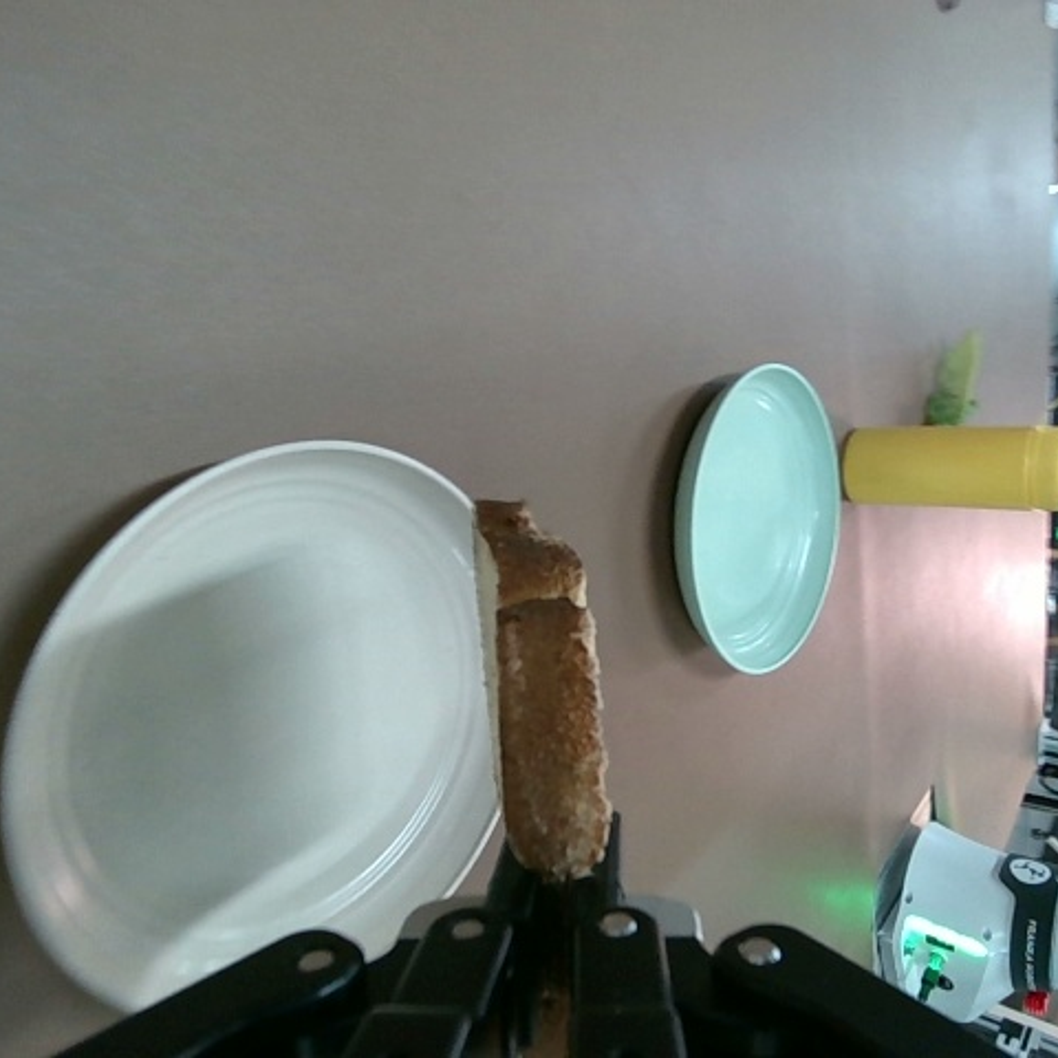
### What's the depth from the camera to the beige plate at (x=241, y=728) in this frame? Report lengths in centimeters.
around 28 centimeters

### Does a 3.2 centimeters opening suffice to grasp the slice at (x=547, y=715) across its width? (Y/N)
Y

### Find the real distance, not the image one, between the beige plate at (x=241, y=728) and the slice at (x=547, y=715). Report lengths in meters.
around 0.19 meters

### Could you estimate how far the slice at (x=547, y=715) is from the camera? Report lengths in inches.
around 5 inches

